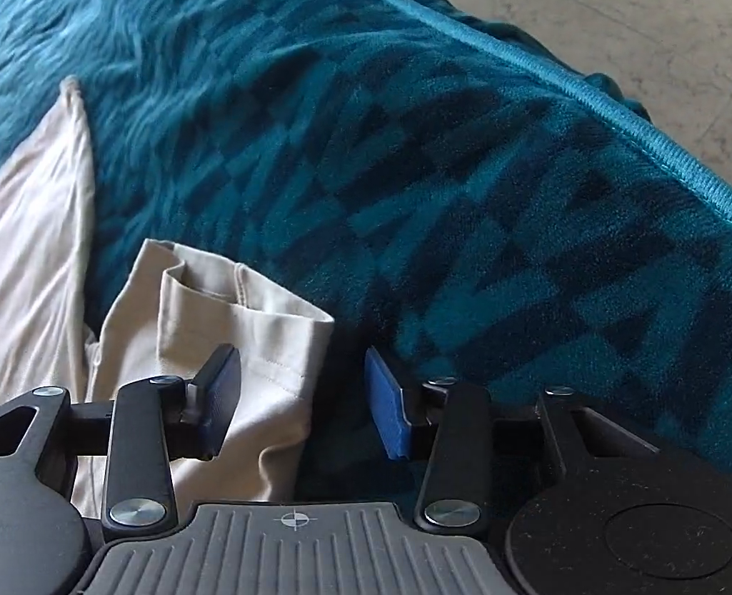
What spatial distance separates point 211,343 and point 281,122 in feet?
0.301

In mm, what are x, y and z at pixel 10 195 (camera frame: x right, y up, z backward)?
(-325, 87, -404)

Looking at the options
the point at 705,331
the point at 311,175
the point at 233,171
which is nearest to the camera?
the point at 705,331

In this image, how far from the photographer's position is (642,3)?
0.787 m

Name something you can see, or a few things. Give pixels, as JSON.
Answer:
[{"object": "sleeve cuff", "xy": [218, 331]}]

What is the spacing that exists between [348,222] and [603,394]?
9.6 cm

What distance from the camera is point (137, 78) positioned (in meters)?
0.337

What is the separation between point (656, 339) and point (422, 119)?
0.330ft

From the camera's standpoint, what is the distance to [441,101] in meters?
0.167

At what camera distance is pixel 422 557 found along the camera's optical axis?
5.4cm

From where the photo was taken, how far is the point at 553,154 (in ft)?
0.479

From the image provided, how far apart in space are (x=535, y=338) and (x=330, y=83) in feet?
0.400

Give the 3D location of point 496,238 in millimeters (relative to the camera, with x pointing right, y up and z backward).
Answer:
(36, 16, -142)

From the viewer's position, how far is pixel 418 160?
16.5 centimetres

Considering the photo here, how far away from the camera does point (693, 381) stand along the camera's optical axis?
0.344ft

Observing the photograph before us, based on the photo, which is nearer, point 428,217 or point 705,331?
point 705,331

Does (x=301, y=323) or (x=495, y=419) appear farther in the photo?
(x=301, y=323)

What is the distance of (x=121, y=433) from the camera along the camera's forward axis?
7.5cm
